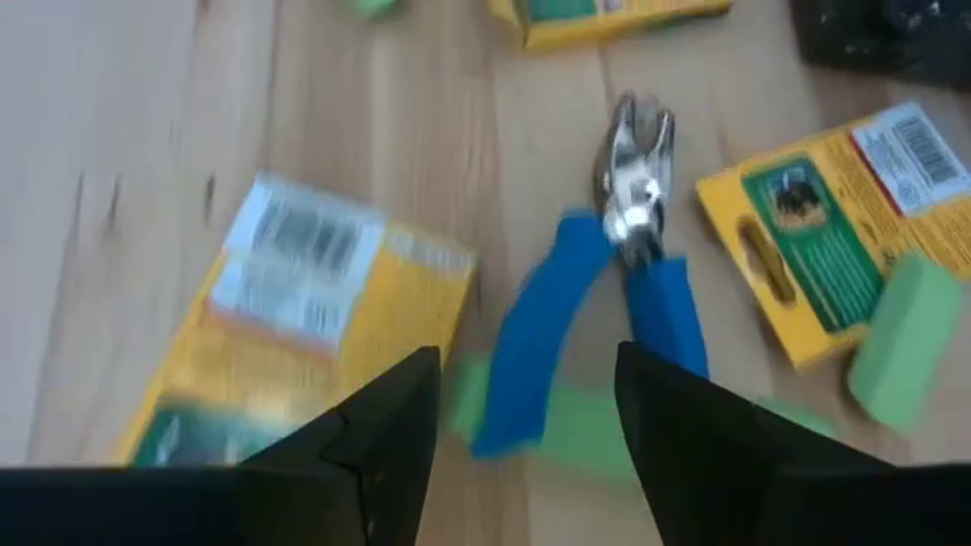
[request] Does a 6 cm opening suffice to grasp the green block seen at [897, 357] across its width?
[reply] yes
